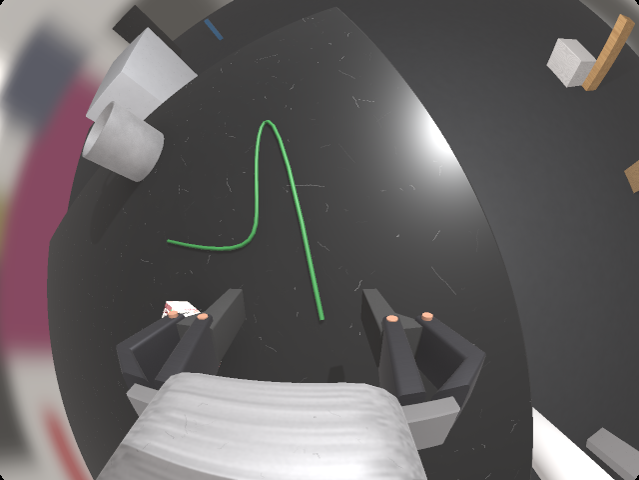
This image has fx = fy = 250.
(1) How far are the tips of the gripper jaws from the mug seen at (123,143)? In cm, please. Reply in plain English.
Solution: Straight-line range from the fingertips to the mug seen at (123,143): 32.9 cm.
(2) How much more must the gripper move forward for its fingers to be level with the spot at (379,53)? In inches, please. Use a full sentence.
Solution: Along the gripper's pointing direction, the spot at (379,53) lies ahead of the fingertips by 5.4 in.
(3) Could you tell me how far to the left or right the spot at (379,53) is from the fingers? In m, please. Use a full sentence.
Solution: The left-right offset of the spot at (379,53) with respect to the end effector is 0.080 m to the right.
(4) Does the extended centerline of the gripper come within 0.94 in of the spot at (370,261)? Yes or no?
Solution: No.
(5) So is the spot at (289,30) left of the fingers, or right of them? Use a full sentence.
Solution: To reach the spot at (289,30), the hand has to go left.
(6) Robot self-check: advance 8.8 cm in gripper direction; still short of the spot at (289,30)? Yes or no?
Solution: Yes.
